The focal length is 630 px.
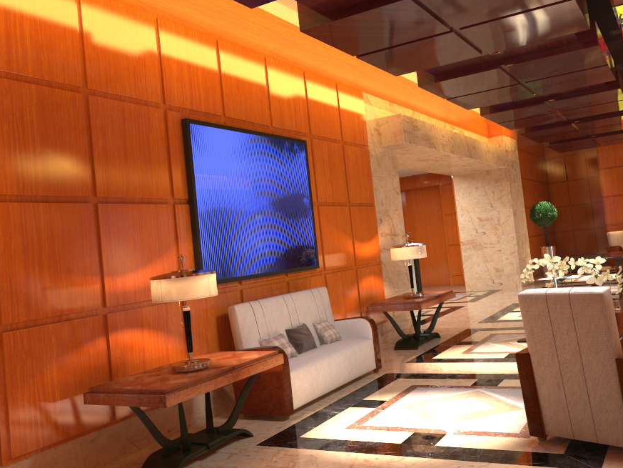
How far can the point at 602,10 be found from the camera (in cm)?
842

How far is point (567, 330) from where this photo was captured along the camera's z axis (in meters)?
3.67

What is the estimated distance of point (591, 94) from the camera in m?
9.67

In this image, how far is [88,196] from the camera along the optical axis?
458cm

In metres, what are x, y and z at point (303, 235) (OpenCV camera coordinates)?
(-0.08, 0.01, 6.91)

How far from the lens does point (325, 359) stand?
5.74 metres

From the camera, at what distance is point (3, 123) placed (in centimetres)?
404

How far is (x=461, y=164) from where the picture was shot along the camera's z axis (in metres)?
12.7

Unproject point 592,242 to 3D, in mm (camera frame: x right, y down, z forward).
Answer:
(8894, 272, 19795)

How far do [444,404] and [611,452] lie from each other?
1609 millimetres

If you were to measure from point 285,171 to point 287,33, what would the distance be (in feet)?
5.57

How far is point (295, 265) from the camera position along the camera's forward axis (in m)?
6.70

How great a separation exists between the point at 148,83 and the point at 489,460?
3776 mm

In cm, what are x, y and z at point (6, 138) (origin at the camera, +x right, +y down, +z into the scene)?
(-193, -61, 405)

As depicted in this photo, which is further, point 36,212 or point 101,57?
point 101,57

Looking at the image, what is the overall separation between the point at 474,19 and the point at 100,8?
128 inches

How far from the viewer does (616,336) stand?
11.5ft

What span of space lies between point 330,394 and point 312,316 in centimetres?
85

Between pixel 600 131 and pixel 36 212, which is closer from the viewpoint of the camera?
pixel 36 212

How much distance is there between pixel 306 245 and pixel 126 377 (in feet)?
9.58

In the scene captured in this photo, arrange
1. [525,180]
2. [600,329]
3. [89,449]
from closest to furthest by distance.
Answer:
[600,329]
[89,449]
[525,180]

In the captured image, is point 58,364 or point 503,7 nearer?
point 58,364

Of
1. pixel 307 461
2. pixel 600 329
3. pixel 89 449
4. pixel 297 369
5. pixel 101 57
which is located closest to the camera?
pixel 600 329
